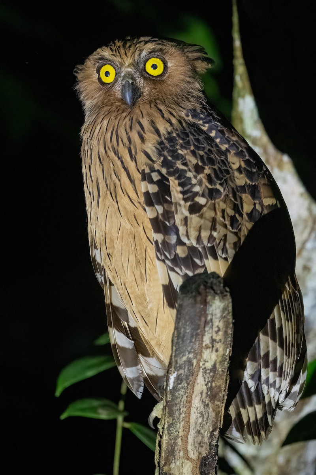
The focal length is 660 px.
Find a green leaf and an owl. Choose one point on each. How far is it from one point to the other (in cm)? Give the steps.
Green leaf: pixel (93, 409), depth ≈ 73.3 cm
Owl: pixel (185, 225), depth ≈ 61.6 cm
Difference in the image plane ≈ 22.4 cm
Depth difference = 73.3 − 61.6 = 11.7 cm
Straight-line distance = √(difference in the image plane² + depth difference²) = √(22.4² + 11.7²) = 25.3 cm
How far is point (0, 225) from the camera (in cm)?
91.4
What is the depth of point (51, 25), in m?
0.88
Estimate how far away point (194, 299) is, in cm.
47.4
